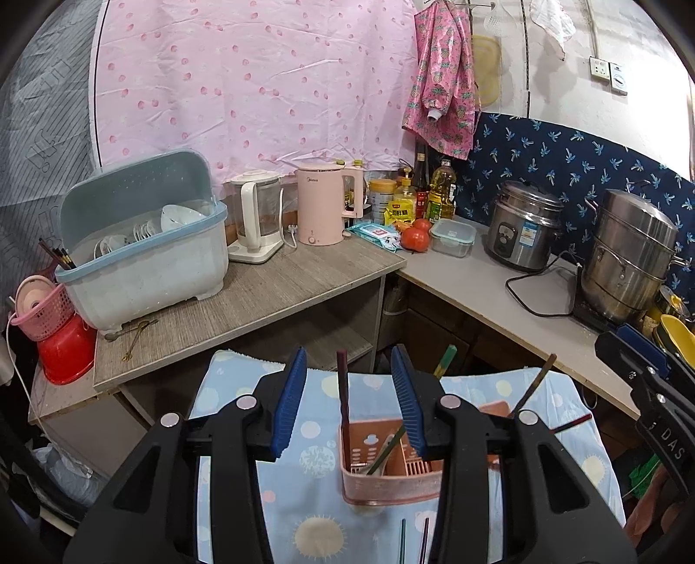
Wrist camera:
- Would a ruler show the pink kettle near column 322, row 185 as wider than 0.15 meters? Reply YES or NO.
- YES.
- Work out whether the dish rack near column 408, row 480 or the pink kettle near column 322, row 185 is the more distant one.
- The pink kettle.
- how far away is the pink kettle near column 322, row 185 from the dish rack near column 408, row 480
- 0.694 meters.
